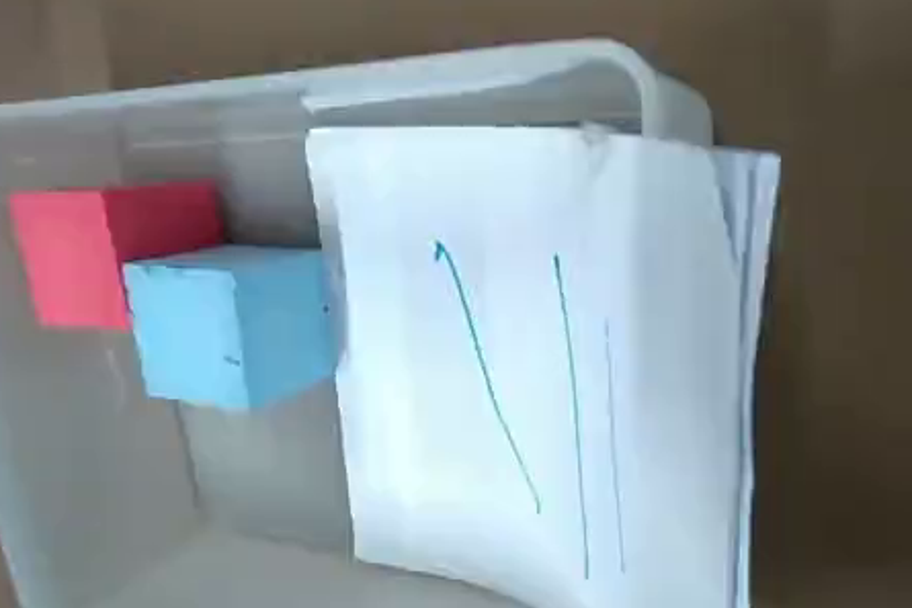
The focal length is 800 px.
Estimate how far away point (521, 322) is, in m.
0.336
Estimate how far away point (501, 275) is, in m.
0.332
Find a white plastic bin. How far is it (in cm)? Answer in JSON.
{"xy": [171, 531], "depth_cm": 44.5}
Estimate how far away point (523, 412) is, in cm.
34.9
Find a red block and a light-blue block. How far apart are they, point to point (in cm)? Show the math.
Red block: pixel (78, 234), depth ≈ 33.8 cm
Light-blue block: pixel (234, 332), depth ≈ 32.4 cm
Difference across the image ≈ 8.5 cm
Depth difference = 33.8 − 32.4 = 1.4 cm
Straight-line distance = √(difference across the image² + depth difference²) = √(8.5² + 1.4²) = 8.6 cm
